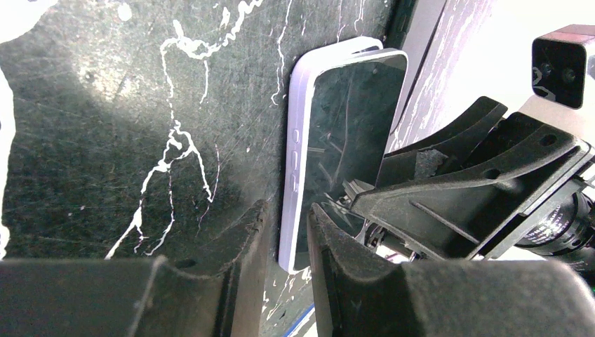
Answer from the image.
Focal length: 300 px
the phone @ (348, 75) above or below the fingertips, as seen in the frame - above
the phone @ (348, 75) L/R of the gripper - right
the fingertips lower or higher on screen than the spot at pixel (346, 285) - higher
